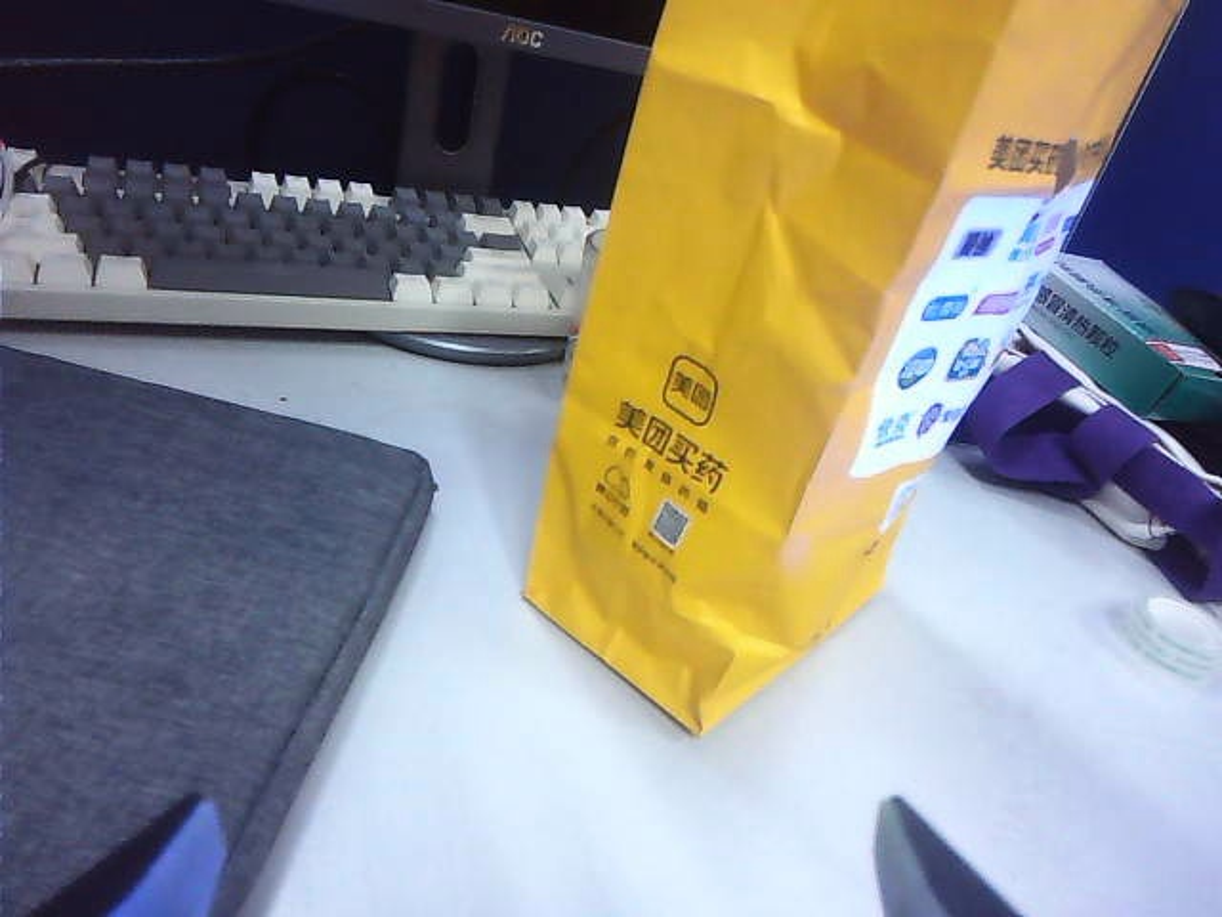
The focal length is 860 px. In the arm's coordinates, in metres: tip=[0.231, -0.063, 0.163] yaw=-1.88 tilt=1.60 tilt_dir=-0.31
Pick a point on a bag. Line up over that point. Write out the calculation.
Bag: at (802, 344)
Where the gripper would land: below the image
Error right in the image: about 0.056 m
Error up in the image: about 0.156 m
Image right, in the arm's axes = (cos(yaw), sin(yaw)) = (cos(-1.88), sin(-1.88)) = (-0.304, -0.953)
Image up, in the arm's axes = (-sin(yaw), cos(yaw)) = (0.953, -0.304)
Move = error right * image right + error up * image up = 0.056 * (-0.304, -0.953) + 0.156 * (0.953, -0.304) = (0.132, -0.101) m
Target = tip + move = (0.231, -0.063) + (0.132, -0.101) = (0.363, -0.164) m
Distance to move = sqrt(0.132^2 + (-0.101)^2) = 0.166 m
Lined up already (within 0.02 m)? 0.166 >= 0.02, so no
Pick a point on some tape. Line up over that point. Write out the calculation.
Tape: at (1175, 633)
Where the gripper would land: below the image
Error right in the image: about 0.309 m
Error up in the image: about 0.276 m
Image right, in the arm's axes = (cos(yaw), sin(yaw)) = (cos(-1.88), sin(-1.88)) = (-0.304, -0.953)
Image up, in the arm's axes = (-sin(yaw), cos(yaw)) = (0.953, -0.304)
Move = error right * image right + error up * image up = 0.309 * (-0.304, -0.953) + 0.276 * (0.953, -0.304) = (0.169, -0.378) m
Target = tip + move = (0.231, -0.063) + (0.169, -0.378) = (0.400, -0.441) m
Distance to move = sqrt(0.169^2 + (-0.378)^2) = 0.414 m
Lined up already (within 0.02 m)? 0.414 >= 0.02, so no
